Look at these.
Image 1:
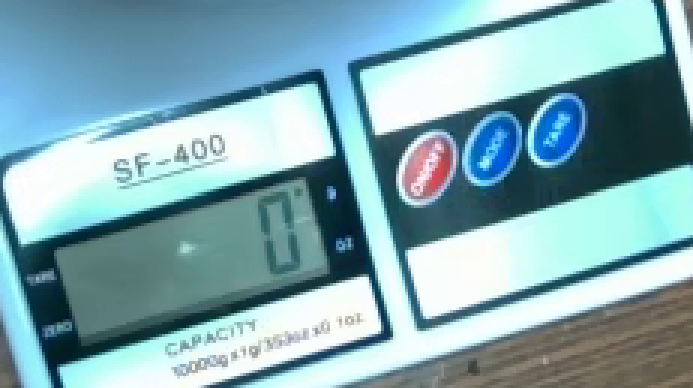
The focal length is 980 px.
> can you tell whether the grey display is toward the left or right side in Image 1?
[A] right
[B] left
B
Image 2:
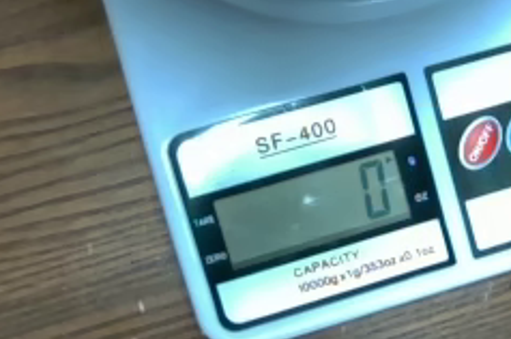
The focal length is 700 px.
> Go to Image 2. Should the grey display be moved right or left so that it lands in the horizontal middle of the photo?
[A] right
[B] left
B
